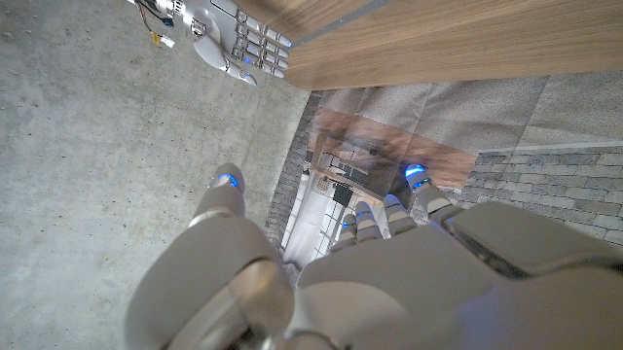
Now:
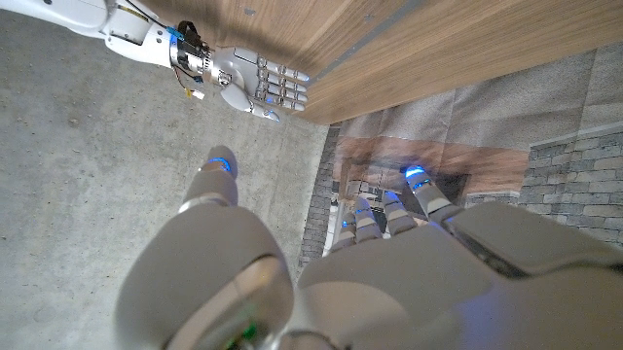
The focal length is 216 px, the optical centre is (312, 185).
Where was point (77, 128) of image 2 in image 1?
[13, 45]
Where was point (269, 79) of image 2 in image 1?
[248, 37]
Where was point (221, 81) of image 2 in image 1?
[194, 30]
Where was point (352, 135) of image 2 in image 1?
[331, 107]
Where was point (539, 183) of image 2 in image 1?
[478, 185]
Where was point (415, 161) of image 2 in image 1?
[385, 146]
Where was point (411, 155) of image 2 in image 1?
[382, 139]
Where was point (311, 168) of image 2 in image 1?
[287, 133]
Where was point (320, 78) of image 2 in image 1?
[305, 42]
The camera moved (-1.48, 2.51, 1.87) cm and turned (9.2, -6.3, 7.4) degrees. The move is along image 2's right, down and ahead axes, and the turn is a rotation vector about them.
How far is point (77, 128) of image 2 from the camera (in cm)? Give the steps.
Same point in image 1: (13, 45)
Lens distortion: small, but non-square pixels can throw off triangulation
Depth by eye: about 67.4 cm
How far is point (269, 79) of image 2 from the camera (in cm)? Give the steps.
Same point in image 1: (248, 37)
Lens distortion: small, but non-square pixels can throw off triangulation
Depth by eye: about 46.8 cm
